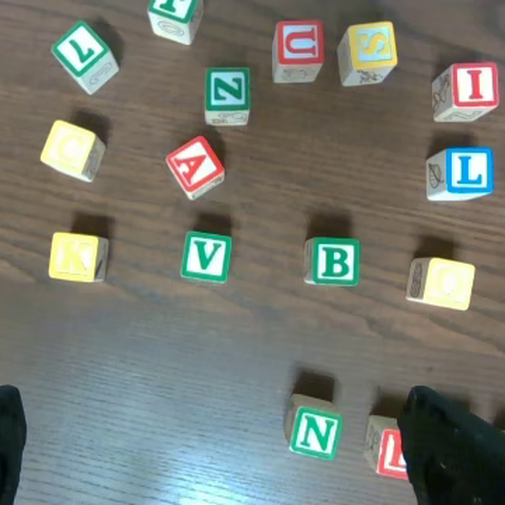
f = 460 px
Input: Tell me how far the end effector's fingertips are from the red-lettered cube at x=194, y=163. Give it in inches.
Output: Approx. 8.8 in.
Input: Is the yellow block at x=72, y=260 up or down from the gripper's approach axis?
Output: Down.
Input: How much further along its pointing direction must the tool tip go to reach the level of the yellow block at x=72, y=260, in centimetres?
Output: Approx. 19.4 cm.
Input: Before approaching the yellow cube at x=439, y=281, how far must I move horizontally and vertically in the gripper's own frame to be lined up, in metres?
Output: Right: 0.149 m; down: 0.073 m.
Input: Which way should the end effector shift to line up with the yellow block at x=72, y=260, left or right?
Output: Left.
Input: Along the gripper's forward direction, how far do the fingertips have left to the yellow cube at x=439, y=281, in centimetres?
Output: Approx. 18.4 cm.
